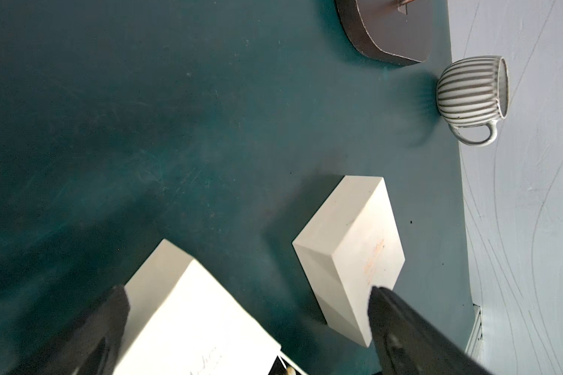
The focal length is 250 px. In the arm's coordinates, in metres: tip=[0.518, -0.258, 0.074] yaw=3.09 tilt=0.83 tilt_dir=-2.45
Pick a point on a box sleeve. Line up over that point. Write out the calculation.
Box sleeve: pixel (189, 316)
Going straight down, the gripper lands at: (220, 285)
Gap right in the picture ≈ -0.015 m
Gap up in the picture ≈ -0.009 m
Picture right, in the arm's axes = (cos(yaw), sin(yaw)) = (cos(3.09), sin(3.09)) = (-0.999, 0.052)
Picture up, in the arm's axes = (-sin(yaw), cos(yaw)) = (-0.052, -0.999)
Move = gap right × picture right + gap up × picture up = -0.015 × (-0.999, 0.052) + (-0.009) × (-0.052, -0.999) = (0.015, 0.008) m
Target = tip + move = (0.518, -0.258) + (0.015, 0.008) = (0.533, -0.250) m
Distance to move = √(0.015² + 0.008²) = 0.017 m
Lined up already (within 0.02 m)? 0.017 < 0.02, so yes
